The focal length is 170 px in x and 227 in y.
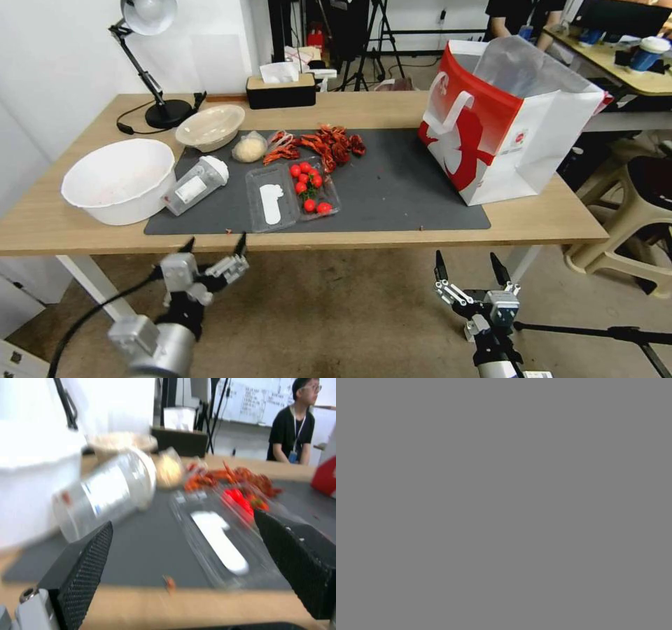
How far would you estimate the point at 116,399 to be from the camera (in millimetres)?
647

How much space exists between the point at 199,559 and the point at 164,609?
0.08 meters

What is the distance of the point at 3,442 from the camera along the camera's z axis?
0.989 ft

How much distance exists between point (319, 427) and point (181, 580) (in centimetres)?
339.3

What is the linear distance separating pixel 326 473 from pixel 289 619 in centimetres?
50.1

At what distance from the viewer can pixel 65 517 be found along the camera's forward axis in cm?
21.7

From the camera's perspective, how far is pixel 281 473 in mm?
654

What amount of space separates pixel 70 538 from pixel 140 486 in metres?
0.12

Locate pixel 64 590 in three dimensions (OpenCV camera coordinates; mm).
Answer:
(-42, 26, 68)

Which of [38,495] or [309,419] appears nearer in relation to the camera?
[38,495]

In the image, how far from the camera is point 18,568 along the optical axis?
19.5cm

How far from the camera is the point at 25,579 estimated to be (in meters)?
0.19

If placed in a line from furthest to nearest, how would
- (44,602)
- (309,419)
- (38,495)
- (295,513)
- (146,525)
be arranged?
(309,419), (295,513), (146,525), (38,495), (44,602)

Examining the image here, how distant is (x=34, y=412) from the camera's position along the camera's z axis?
651 millimetres

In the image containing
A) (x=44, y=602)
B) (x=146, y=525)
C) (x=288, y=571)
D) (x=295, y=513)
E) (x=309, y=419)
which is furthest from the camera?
(x=309, y=419)

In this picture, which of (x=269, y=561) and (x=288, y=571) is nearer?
(x=288, y=571)

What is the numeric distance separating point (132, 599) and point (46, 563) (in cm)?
11.4

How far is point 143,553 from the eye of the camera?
0.24 meters

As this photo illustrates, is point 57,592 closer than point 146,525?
Yes

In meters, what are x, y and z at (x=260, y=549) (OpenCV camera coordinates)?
(0.142, 0.050, 0.259)

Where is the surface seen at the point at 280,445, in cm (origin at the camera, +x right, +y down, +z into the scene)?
(123.7, -50.1, 185.3)

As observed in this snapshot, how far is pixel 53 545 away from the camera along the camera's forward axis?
0.23m

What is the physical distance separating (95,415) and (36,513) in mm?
562
